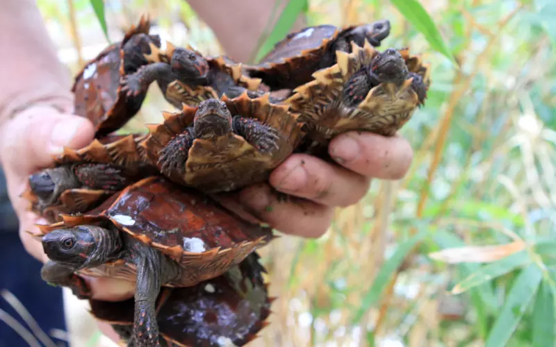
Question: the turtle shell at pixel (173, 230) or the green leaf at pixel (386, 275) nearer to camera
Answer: The turtle shell sits closer.

